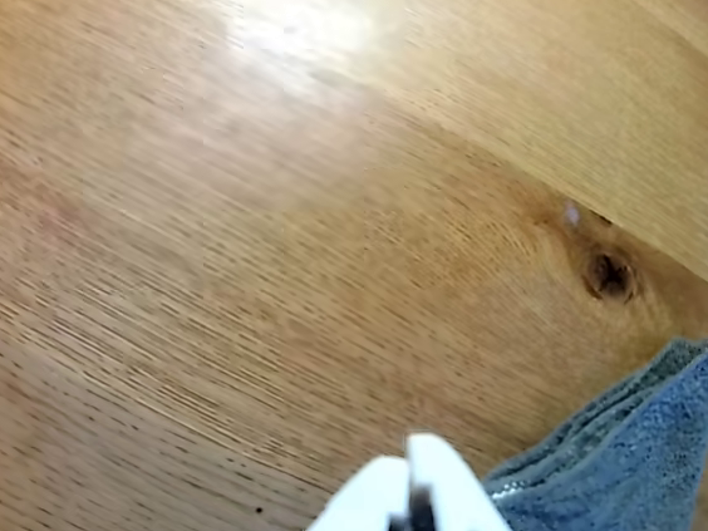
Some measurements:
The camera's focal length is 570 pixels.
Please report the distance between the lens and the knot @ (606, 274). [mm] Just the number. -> 163
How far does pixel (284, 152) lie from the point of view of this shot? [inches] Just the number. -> 5.8
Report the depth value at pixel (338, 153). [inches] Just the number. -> 5.9
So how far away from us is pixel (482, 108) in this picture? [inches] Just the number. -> 6.5
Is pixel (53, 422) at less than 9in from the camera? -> yes
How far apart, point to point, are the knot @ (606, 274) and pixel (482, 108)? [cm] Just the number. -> 6.3
